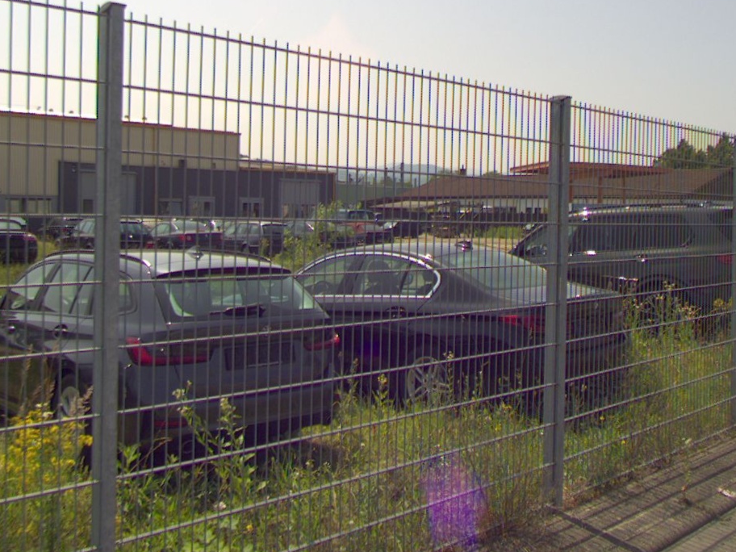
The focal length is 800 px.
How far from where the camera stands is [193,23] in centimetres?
263

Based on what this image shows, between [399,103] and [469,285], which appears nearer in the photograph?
[399,103]

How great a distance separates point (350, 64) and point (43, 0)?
118 centimetres

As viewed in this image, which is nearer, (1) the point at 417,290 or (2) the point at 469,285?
(1) the point at 417,290

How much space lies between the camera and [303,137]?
9.62ft

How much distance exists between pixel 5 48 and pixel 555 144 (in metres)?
2.81

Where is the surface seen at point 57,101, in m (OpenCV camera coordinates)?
(-0.92, -0.50, 2.30)

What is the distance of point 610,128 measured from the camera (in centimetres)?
451

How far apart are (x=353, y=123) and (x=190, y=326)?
7.19 feet

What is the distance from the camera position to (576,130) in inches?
166

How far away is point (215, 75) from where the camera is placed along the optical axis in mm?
2760

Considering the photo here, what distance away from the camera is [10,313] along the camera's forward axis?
651 centimetres

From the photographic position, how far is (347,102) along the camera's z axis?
9.94 ft

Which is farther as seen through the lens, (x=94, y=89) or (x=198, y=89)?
(x=198, y=89)

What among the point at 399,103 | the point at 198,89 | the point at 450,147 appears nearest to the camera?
the point at 198,89

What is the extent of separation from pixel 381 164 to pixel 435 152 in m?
0.28

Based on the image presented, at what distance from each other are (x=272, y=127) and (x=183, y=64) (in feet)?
1.33

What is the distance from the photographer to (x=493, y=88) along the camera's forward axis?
3571 mm

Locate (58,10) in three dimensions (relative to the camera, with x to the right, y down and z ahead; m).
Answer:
(-0.92, -0.76, 2.28)

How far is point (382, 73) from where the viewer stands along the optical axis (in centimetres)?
322

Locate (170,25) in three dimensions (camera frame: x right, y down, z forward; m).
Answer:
(-0.64, -0.78, 2.52)

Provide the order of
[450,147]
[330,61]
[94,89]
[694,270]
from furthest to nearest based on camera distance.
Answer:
[694,270] > [450,147] > [330,61] > [94,89]

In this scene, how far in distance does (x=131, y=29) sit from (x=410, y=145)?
4.30 ft
